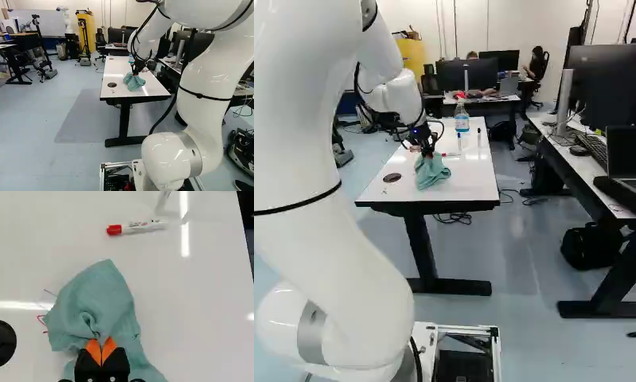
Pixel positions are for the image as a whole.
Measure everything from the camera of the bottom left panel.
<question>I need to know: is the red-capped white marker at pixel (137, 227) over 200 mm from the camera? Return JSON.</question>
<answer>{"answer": true}</answer>
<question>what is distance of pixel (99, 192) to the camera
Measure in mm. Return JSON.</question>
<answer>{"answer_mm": 383}</answer>
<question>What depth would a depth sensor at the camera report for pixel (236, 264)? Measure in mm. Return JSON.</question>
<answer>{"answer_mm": 371}</answer>
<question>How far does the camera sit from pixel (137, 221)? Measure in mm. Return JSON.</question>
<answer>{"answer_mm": 353}</answer>
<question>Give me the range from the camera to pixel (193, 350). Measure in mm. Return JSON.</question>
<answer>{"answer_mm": 300}</answer>
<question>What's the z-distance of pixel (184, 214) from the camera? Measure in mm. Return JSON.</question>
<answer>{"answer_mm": 393}</answer>
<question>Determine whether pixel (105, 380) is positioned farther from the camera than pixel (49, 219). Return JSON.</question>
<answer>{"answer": false}</answer>
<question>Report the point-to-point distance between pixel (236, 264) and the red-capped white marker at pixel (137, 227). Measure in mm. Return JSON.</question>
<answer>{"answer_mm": 213}</answer>
